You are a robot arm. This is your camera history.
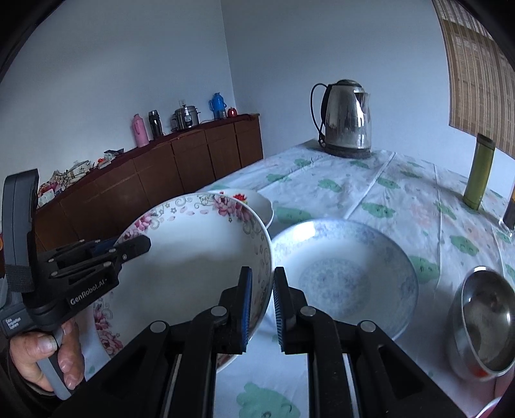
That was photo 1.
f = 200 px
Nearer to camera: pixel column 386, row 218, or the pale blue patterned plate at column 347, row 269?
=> pale blue patterned plate at column 347, row 269
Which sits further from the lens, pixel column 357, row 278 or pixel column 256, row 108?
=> pixel column 256, row 108
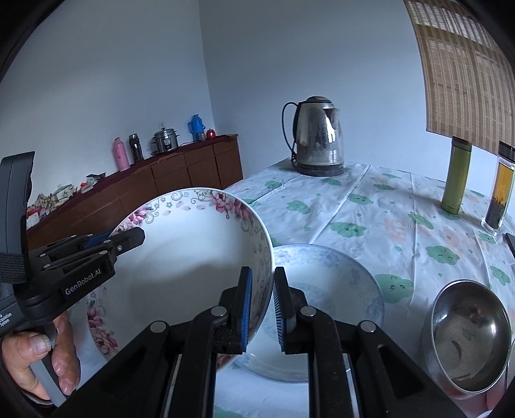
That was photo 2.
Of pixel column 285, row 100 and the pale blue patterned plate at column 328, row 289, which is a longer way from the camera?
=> pixel column 285, row 100
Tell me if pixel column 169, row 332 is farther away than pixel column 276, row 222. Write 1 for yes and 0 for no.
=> 0
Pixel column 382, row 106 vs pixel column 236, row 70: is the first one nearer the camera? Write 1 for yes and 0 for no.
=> 1
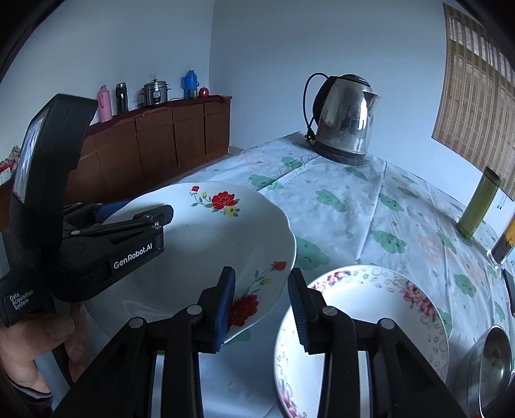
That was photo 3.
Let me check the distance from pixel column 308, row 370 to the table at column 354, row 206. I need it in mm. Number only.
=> 275
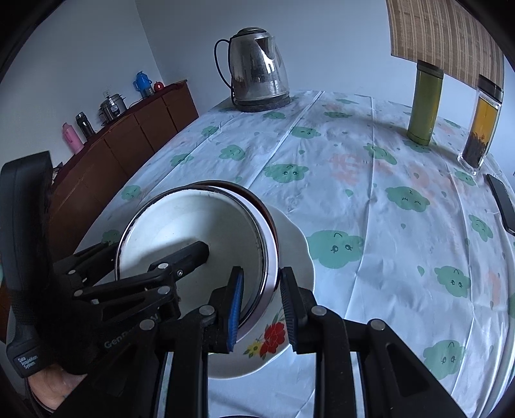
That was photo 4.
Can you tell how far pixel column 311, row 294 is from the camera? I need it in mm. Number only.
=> 94
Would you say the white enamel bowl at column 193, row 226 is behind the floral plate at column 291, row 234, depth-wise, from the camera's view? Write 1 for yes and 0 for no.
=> 0
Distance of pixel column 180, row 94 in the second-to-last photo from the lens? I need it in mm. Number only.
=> 1856
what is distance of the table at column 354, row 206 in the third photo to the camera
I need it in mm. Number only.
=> 318
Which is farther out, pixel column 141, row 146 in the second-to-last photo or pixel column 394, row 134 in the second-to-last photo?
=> pixel column 141, row 146 in the second-to-last photo
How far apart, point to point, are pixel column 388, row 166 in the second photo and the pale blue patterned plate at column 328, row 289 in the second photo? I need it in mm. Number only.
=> 1722
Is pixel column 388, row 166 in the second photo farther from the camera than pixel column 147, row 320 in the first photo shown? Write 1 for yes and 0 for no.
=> 1
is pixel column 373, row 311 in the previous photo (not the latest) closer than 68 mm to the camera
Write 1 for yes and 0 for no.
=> 0
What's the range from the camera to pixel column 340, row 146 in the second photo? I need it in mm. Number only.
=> 553
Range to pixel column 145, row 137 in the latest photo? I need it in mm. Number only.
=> 1653
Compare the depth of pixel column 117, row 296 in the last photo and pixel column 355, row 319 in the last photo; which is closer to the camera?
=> pixel column 117, row 296 in the last photo
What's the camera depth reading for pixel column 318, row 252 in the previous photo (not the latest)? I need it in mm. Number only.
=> 227
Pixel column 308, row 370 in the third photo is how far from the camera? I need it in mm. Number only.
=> 123
